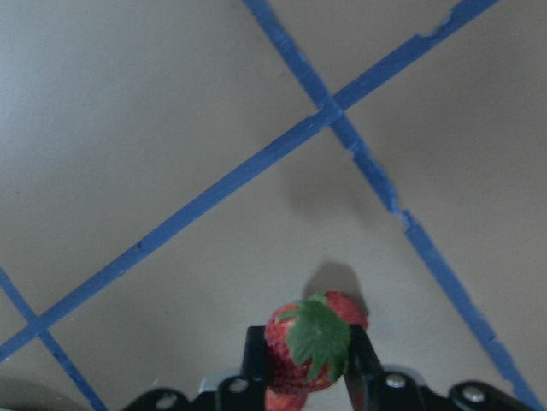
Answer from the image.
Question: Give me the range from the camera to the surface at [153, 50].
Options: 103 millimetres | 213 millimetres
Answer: 213 millimetres

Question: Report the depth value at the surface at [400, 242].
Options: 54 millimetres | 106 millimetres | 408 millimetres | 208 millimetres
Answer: 208 millimetres

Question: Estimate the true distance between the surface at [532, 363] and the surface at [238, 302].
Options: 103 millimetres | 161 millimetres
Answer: 161 millimetres

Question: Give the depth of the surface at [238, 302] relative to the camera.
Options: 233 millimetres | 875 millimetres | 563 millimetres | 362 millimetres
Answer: 233 millimetres

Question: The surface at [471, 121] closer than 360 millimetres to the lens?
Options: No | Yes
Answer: Yes

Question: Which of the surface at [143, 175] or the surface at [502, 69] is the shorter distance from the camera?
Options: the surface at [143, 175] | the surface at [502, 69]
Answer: the surface at [502, 69]

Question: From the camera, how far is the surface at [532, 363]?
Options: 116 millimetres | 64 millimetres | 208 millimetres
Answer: 208 millimetres

